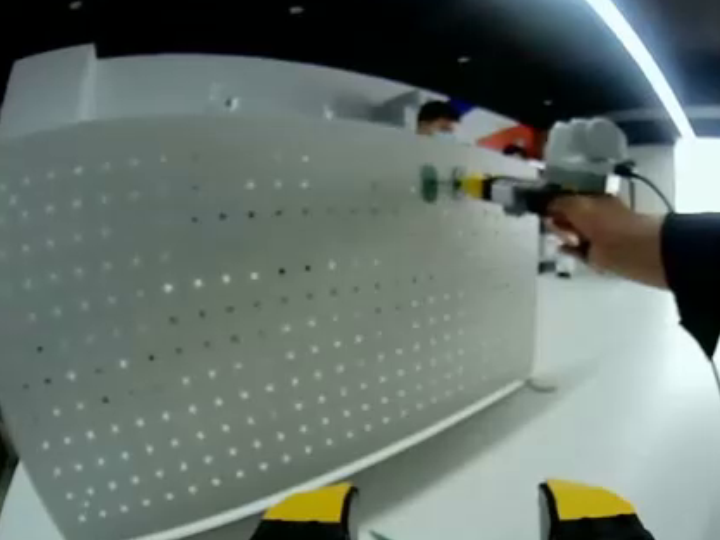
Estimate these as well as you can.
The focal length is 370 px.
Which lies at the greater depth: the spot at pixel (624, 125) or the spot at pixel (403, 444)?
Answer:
the spot at pixel (624, 125)
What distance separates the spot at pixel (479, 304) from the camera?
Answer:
0.473 metres
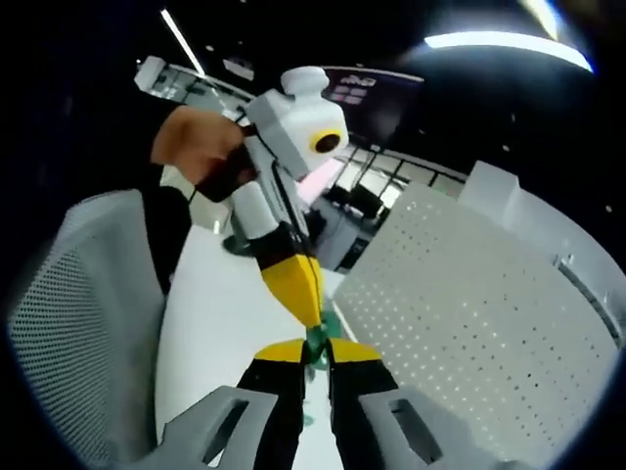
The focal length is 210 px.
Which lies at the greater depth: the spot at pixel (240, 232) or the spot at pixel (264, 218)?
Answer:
the spot at pixel (240, 232)
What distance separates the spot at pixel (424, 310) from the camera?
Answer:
0.322 metres
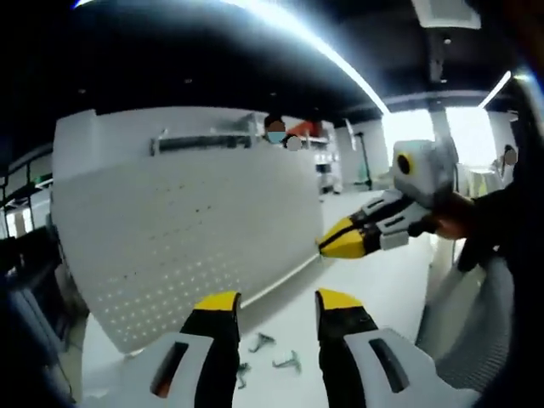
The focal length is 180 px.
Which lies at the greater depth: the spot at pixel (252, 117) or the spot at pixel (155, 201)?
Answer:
the spot at pixel (252, 117)
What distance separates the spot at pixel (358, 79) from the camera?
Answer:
2.290 metres
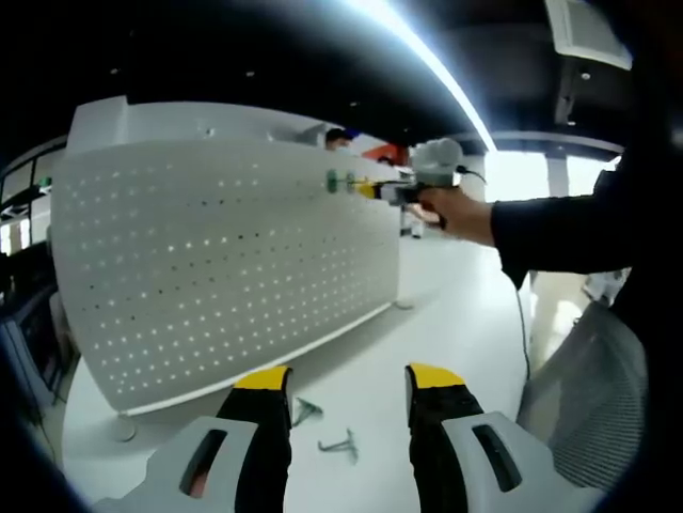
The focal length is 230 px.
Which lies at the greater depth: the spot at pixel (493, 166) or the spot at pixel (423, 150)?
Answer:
the spot at pixel (493, 166)
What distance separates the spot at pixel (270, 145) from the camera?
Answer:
0.302 metres
